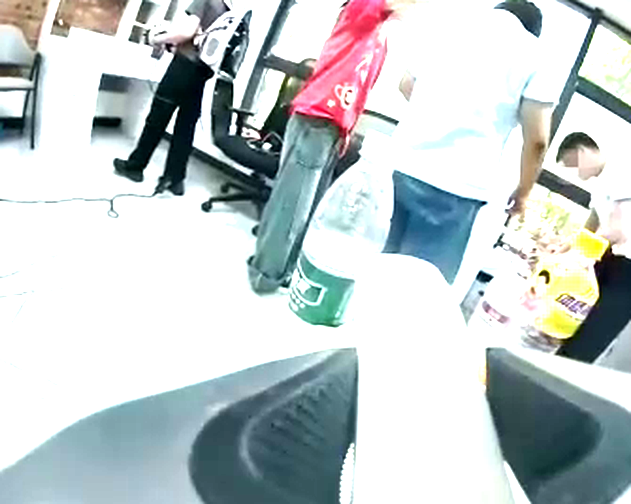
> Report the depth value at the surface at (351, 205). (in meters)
The surface at (351, 205) sits about 0.221 m away.
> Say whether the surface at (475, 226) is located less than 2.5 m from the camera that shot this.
Yes
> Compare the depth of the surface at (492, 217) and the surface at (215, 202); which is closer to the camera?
The surface at (492, 217), I think.
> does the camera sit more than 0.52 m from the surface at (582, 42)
Yes
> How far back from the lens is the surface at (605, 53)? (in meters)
I'd estimate 1.113 m.
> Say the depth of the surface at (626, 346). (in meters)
Around 1.164 m.
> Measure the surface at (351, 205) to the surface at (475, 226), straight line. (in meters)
~1.668 m
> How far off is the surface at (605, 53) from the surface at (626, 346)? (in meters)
Roughly 2.416 m.
